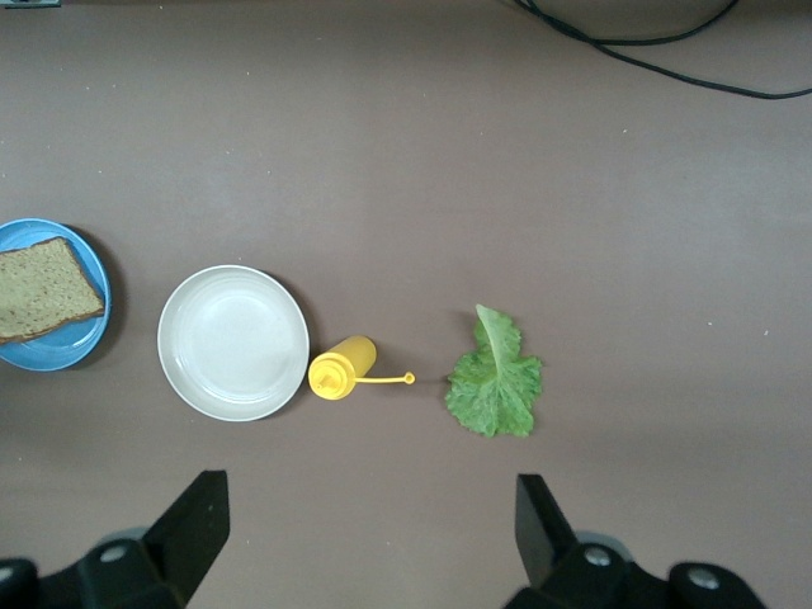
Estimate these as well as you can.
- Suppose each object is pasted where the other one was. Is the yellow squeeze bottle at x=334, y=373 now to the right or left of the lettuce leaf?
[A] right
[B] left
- A
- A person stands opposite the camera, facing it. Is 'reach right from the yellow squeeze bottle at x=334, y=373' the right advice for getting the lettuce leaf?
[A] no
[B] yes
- A
